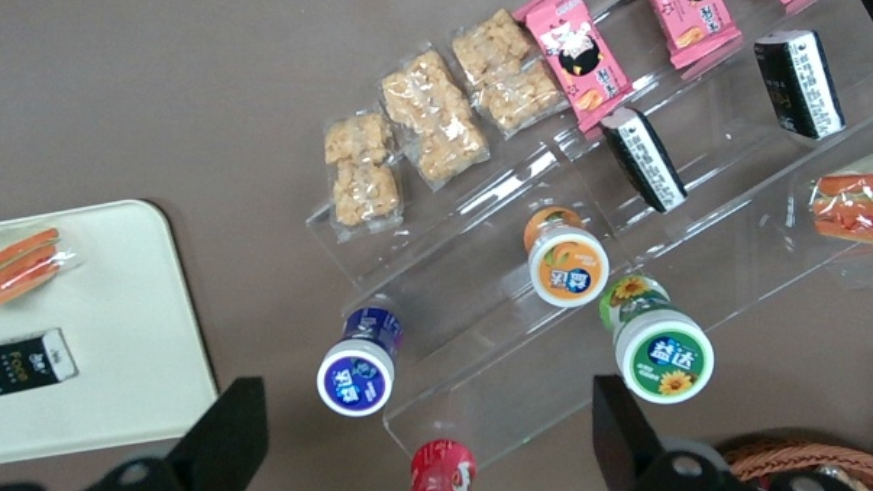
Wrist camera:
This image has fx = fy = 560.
Panning which way, right or left, would be sensible if you want the green gum centred in the shot? Return JSON.
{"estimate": "right"}
Assuming grippers parked at each side edge of the image and the closer one picks things up, will the right gripper pick up the green gum? Return JSON.
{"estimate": "yes"}
